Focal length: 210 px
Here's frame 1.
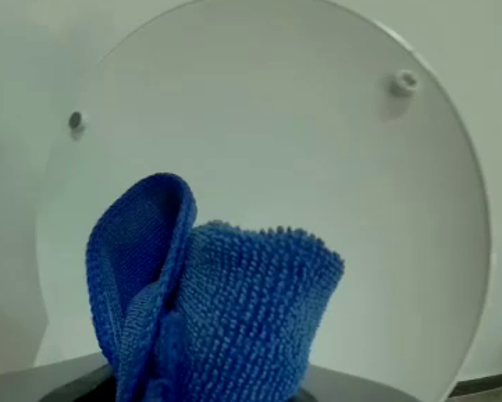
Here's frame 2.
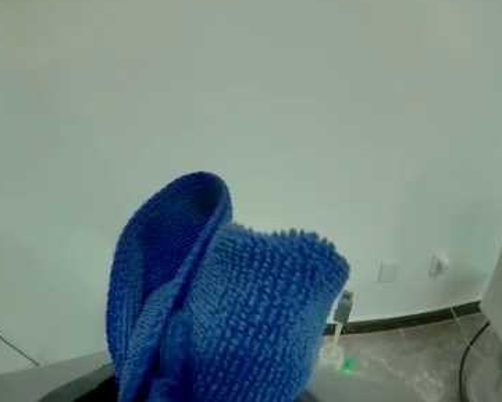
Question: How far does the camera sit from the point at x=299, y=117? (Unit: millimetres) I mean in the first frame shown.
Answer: Approximately 160 millimetres.

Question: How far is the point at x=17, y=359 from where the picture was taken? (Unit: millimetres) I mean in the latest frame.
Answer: Approximately 281 millimetres.

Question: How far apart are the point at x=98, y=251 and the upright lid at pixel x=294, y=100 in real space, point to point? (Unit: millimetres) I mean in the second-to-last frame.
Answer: Approximately 162 millimetres.

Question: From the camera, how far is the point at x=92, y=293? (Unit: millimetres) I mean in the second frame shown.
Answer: Approximately 722 millimetres.

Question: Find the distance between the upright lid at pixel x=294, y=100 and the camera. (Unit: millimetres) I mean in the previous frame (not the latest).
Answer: Approximately 161 millimetres.

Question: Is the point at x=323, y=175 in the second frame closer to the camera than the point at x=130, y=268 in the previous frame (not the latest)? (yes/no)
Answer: No.

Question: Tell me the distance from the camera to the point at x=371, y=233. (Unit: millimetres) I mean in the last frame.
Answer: Approximately 789 millimetres.

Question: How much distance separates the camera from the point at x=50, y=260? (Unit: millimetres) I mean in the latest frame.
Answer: Approximately 560 millimetres.

